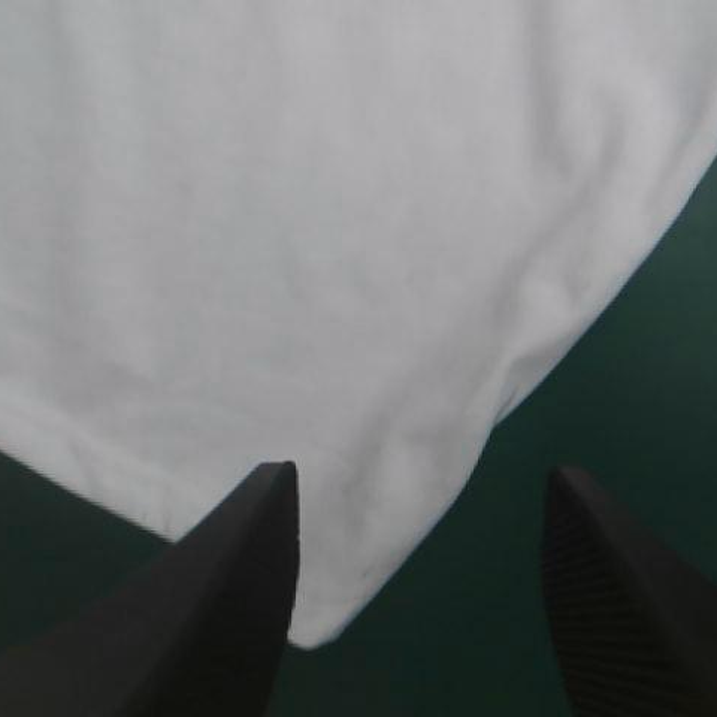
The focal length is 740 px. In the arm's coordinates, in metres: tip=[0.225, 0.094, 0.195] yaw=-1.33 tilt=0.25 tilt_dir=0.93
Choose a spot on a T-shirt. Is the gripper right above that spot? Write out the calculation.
T-shirt: at (309, 224)
Spot straight below the gripper: (471, 373)
Gap right in the image ≈ -0.051 m
Gap up in the image ≈ 0.043 m
Image right, in the arm's axes = (cos(yaw), sin(yaw)) = (cos(-1.33), sin(-1.33)) = (0.238, -0.971)
Image up, in the arm's axes = (-sin(yaw), cos(yaw)) = (0.971, 0.238)
Move = gap right × image right + gap up × image up = -0.051 × (0.238, -0.971) + 0.043 × (0.971, 0.238) = (0.030, 0.060) m
New position = tip + move = (0.225, 0.094) + (0.030, 0.060) = (0.255, 0.154) m
Length of the move = √(0.030² + 0.060²) = 0.067 m
Lined up (within 0.02 m)? 0.067 ≥ 0.02, so no
